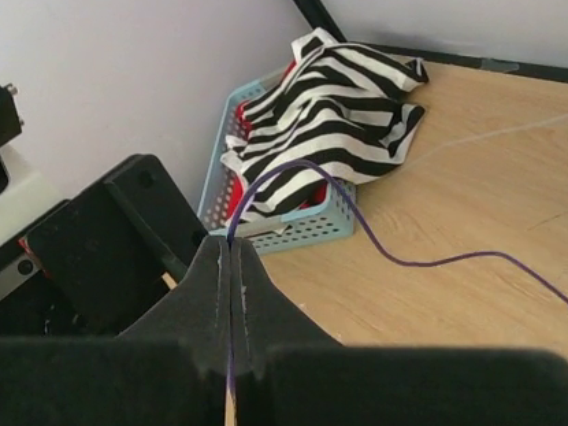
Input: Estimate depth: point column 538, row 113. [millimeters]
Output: about 635 millimeters
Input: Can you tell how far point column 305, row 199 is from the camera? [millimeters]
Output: about 680 millimeters
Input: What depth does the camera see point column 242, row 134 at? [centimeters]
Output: about 86.3 centimeters
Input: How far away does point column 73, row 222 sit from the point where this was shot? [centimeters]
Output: about 20.3 centimeters
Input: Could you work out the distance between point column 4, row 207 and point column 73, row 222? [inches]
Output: about 1.3 inches
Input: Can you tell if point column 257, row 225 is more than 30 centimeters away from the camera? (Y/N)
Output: Y
